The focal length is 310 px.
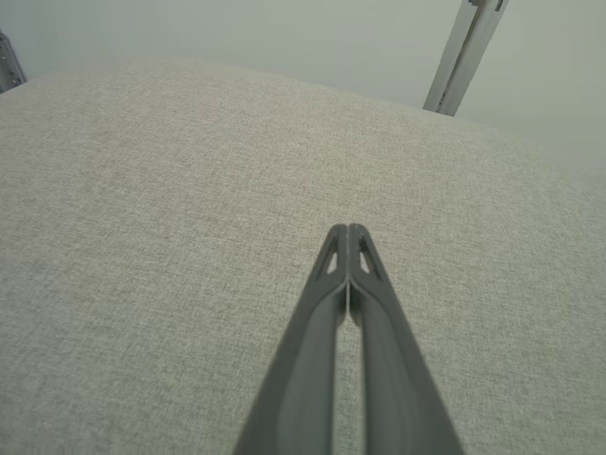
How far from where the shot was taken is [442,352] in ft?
0.510

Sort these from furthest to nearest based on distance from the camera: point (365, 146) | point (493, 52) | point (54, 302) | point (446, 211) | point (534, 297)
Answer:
point (493, 52), point (365, 146), point (446, 211), point (534, 297), point (54, 302)

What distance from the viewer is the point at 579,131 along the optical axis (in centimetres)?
59.1

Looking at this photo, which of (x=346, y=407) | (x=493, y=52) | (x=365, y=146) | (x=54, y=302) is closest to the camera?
(x=346, y=407)

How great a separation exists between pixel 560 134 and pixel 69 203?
847 mm

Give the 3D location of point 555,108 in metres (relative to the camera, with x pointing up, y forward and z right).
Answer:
(0.253, 0.571, 0.535)

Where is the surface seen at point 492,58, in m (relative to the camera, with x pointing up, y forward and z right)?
(0.332, 0.542, 0.371)

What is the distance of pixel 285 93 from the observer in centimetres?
33.9

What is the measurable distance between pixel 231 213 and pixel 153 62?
27.6 centimetres

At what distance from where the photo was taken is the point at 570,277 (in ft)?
0.626

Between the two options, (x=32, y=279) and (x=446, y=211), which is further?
(x=446, y=211)

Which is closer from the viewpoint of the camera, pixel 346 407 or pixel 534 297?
pixel 346 407

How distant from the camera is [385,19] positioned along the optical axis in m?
0.539

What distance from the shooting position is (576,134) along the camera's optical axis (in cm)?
59.7

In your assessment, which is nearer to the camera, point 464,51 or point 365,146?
point 365,146

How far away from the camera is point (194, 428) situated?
0.131 metres

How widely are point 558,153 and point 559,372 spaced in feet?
0.963

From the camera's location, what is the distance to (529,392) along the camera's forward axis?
0.145 m

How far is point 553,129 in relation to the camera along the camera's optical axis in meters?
0.602

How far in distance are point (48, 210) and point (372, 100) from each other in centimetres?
32.6

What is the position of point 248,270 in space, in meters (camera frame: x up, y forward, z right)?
(-0.024, 0.178, -0.030)

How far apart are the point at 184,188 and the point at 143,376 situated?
0.119 m

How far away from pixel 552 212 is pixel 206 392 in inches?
11.25
